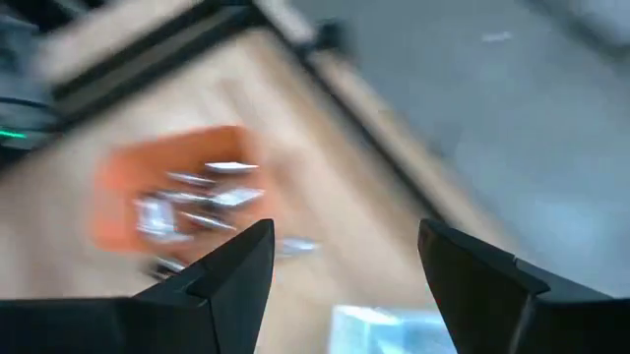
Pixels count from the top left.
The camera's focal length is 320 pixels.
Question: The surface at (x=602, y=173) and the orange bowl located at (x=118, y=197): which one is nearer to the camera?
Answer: the orange bowl located at (x=118, y=197)

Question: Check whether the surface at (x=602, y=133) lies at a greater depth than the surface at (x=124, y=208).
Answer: yes

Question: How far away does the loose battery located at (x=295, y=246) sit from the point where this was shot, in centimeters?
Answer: approximately 30.7 centimetres

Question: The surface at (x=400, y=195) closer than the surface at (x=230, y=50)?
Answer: yes

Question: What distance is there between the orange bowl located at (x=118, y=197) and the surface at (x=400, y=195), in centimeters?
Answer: approximately 27.3 centimetres

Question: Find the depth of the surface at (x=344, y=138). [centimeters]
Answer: approximately 34.2 centimetres

